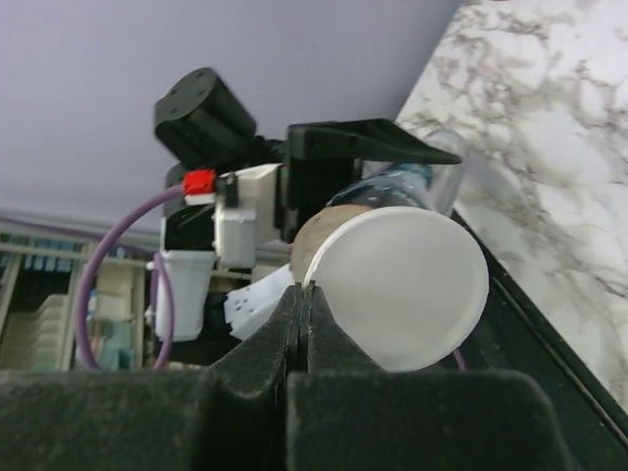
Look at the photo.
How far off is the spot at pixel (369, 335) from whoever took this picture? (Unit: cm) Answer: 16.0 cm.
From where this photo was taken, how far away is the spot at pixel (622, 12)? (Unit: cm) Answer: 41.6 cm.
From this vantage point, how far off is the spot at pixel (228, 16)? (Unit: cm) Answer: 59.0 cm.
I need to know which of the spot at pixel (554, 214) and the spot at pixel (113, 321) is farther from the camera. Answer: The spot at pixel (113, 321).
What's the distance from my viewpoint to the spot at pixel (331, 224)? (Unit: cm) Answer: 20.5 cm.
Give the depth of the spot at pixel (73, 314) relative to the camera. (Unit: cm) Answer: 237.1 cm.
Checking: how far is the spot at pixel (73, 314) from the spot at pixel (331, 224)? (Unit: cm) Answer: 258.4 cm.
